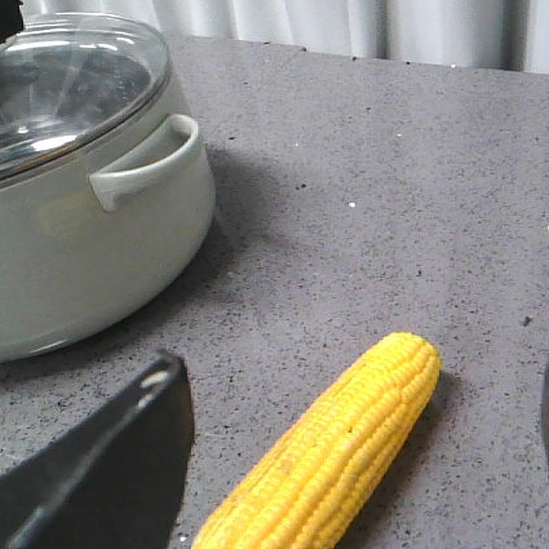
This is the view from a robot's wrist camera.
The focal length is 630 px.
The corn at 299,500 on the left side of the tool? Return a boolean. true
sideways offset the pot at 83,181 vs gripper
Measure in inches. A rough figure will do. 6 in left
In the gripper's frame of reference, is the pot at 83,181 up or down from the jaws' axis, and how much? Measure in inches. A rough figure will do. 1 in down
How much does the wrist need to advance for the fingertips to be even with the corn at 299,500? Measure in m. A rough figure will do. 0.11 m
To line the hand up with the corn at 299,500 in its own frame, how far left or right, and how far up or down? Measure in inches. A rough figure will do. 1 in left; 5 in down
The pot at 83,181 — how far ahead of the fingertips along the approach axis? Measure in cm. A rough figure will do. 23 cm
